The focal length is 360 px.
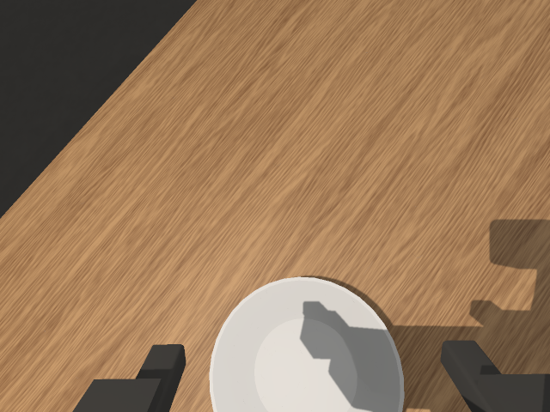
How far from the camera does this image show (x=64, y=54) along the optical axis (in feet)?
5.840

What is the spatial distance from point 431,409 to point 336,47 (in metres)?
0.370

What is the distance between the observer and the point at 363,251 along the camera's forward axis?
331 millimetres

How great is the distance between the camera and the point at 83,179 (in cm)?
42.3

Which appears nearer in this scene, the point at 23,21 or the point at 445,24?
the point at 445,24

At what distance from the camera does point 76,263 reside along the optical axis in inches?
15.34

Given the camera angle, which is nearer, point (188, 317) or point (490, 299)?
point (490, 299)

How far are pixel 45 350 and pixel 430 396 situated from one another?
1.208 feet

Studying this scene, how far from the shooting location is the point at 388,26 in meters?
0.403

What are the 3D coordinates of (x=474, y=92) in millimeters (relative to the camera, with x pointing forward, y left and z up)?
(357, -200, 114)

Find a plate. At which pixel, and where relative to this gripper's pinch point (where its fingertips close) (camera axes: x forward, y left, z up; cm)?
(305, 353), offset (15.8, -1.1, -6.6)

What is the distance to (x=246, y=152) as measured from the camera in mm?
390

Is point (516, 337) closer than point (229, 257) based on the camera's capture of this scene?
Yes

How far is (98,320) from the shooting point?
364mm

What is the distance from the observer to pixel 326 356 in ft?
1.003

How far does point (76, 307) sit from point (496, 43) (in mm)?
516

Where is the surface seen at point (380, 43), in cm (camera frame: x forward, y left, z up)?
(39.8, -11.8, 18.2)

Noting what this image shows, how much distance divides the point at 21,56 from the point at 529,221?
2305 mm
